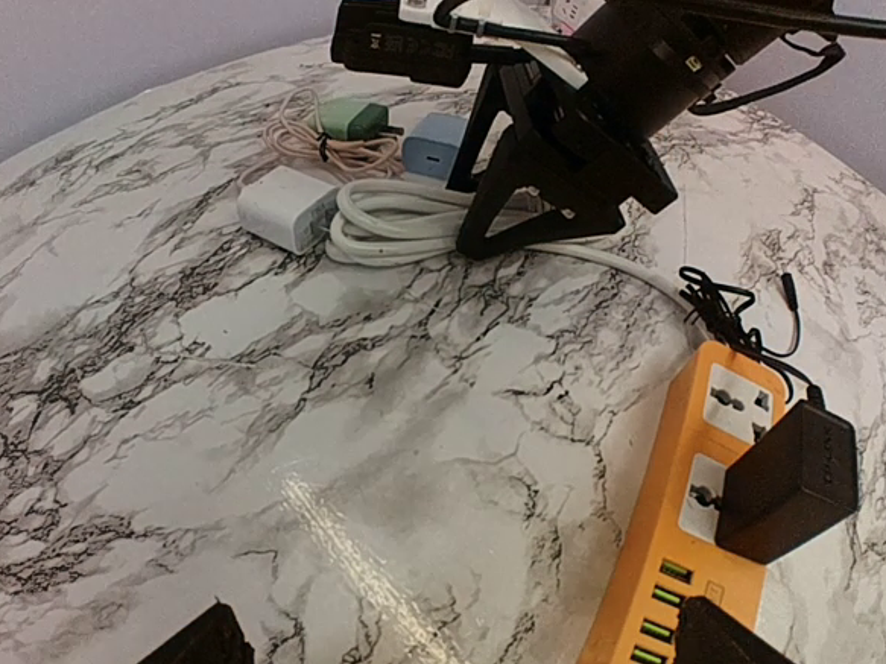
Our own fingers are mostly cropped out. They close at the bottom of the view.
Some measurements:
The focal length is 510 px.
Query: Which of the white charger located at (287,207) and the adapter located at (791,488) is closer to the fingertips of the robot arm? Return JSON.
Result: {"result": "adapter"}
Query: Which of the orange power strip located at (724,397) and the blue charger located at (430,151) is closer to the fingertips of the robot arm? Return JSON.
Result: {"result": "orange power strip"}
